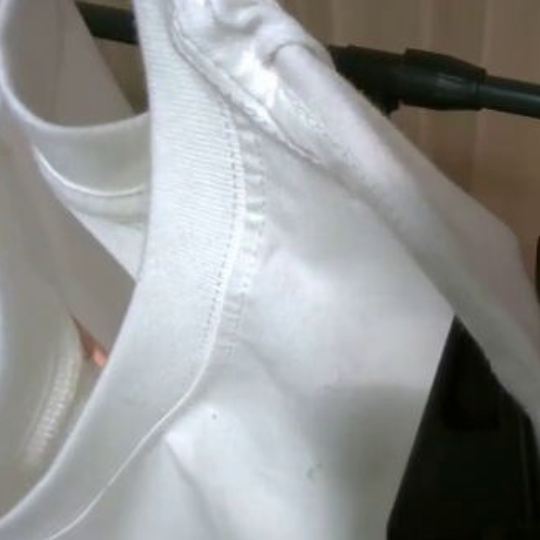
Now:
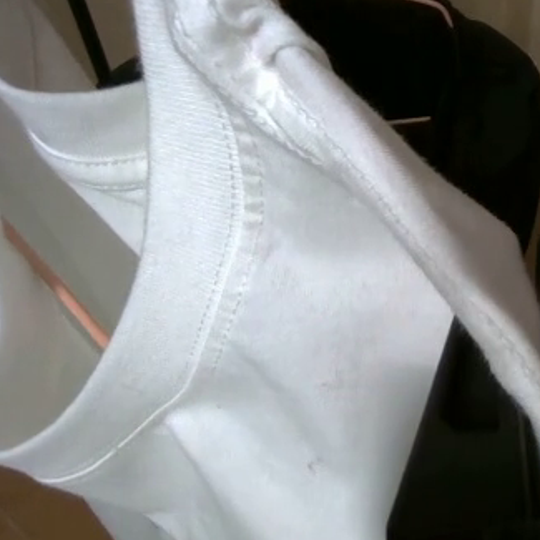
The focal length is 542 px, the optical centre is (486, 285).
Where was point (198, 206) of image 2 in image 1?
moved
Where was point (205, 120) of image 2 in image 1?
moved
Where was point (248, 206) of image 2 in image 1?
moved
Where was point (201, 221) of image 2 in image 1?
moved
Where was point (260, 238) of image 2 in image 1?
moved
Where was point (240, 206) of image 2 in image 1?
moved
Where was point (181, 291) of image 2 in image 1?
moved
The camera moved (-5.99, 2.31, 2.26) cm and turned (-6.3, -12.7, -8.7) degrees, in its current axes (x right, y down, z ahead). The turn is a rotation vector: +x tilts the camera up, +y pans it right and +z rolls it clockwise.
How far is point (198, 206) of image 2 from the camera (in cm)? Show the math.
In image 1: it moved, so can't triangulate
Depth by eye ≈ 13.7 cm
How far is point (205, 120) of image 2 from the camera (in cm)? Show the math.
In image 1: it moved, so can't triangulate
Depth by eye ≈ 12.7 cm
